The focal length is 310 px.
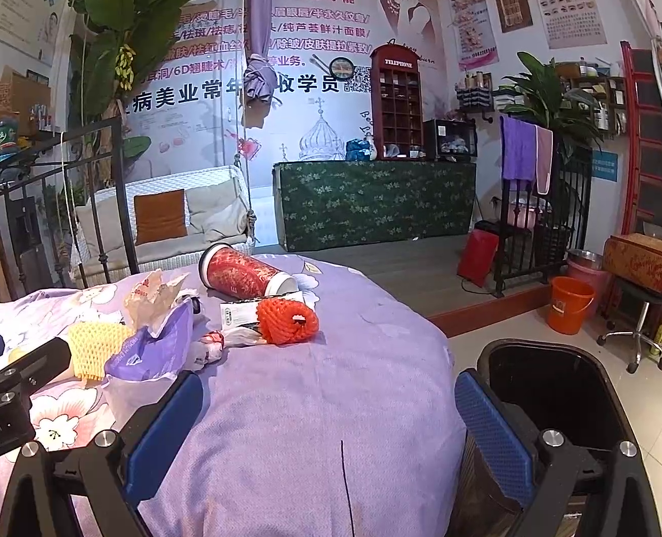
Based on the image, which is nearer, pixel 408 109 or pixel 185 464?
pixel 185 464

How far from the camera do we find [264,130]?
2607 mm

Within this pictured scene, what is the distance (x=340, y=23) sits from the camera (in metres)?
2.440

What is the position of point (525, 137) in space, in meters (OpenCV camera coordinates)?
(1.024, -0.714, 1.321)

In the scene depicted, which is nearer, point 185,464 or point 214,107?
point 185,464

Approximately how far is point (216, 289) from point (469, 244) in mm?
1704

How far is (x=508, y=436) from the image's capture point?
0.065m

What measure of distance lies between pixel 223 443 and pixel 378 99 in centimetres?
312.0

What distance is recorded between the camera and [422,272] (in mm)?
2028

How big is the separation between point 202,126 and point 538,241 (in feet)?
9.235

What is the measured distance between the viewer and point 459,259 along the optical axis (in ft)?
7.327

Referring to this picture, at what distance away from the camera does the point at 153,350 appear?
12.05 inches

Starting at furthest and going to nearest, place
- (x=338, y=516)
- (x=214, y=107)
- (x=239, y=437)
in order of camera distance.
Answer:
(x=214, y=107), (x=239, y=437), (x=338, y=516)

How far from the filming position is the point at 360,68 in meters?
2.657

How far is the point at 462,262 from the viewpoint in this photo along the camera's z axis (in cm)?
189.8

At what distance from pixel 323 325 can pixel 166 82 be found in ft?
9.522

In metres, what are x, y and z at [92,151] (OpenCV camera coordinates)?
(-1.881, -0.962, 1.819)

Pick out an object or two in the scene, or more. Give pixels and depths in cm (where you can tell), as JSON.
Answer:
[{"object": "stool", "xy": [647, 300]}, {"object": "orange bucket", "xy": [569, 302], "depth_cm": 133.6}, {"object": "black trash bin", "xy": [552, 384], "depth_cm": 39.3}, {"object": "orange net", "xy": [288, 320]}]
